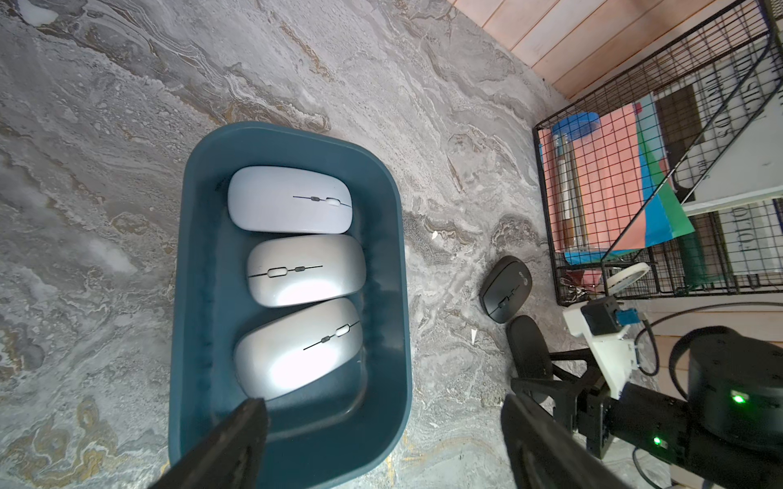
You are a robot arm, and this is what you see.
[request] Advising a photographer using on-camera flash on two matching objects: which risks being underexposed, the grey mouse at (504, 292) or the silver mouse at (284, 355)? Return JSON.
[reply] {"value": "the grey mouse"}
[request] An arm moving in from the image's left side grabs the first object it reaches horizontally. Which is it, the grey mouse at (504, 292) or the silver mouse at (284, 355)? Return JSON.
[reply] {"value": "the silver mouse"}
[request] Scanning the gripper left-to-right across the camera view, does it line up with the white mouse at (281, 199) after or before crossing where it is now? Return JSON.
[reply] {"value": "before"}
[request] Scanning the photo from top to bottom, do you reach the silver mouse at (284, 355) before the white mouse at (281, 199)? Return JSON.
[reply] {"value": "no"}
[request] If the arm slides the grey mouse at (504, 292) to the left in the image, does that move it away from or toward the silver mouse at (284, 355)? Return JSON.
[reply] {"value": "toward"}
